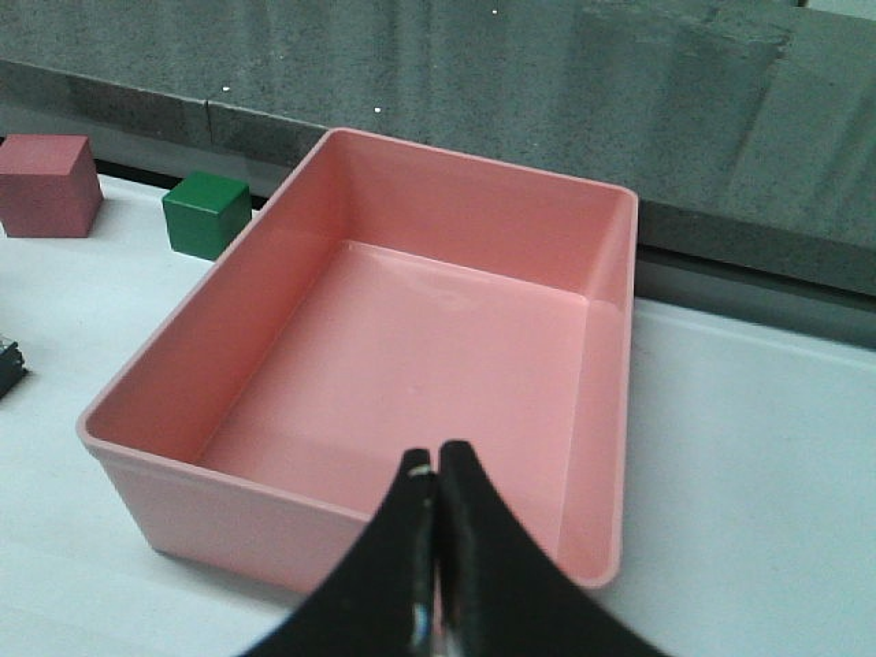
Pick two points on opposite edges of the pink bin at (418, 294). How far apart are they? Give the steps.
Physical size: about 25.1 cm
Edge pixels: (139, 350), (627, 375)
Size in the image = sqrt((627 - 139)^2 + (375 - 350)^2) = 489 px
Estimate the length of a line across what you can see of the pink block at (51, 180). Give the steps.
Physical size: about 8.0 cm
Edge pixels: (51, 136), (51, 236)
Size in the image = 236 - 136 = 100 px
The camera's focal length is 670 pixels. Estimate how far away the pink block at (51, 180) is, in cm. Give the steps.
Depth = focal length * physical size / size in the image = 670 * 8.0 / 100 = 53.6 cm
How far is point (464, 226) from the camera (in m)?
0.548
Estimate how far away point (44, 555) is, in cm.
35.6
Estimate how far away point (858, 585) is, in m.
0.394
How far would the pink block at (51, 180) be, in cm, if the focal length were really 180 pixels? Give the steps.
Depth = focal length * physical size / size in the image = 180 * 8.0 / 100 = 14.4 cm
